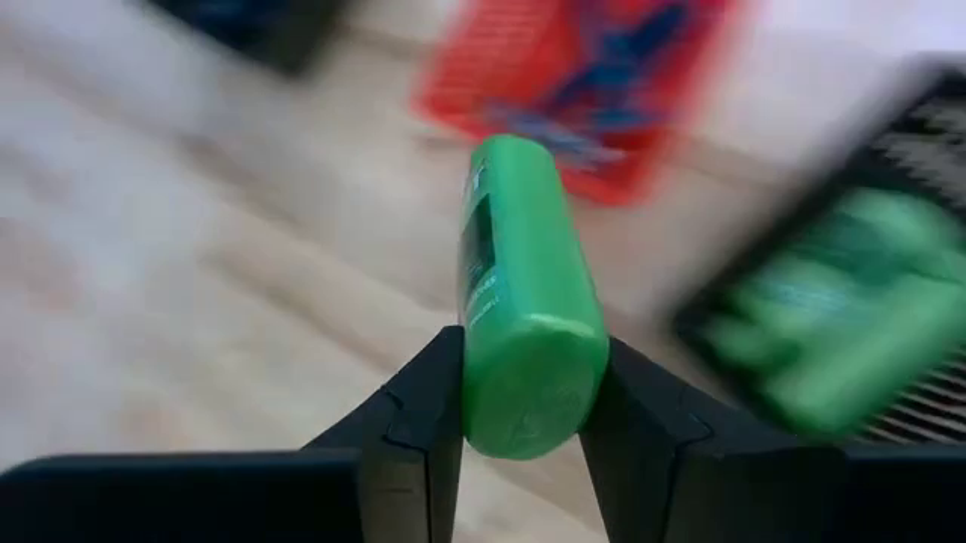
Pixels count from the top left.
I need the width of the green tube @ column 538, row 338. Reply in plain English. Answer: I'd put it at 0.025 metres.
Range to the green tube @ column 538, row 338? Reply in plain English. Answer: Its depth is about 0.077 metres.
Depth reading at the red basket @ column 510, row 53? Reply in plain English. Answer: Somewhere near 0.263 metres.
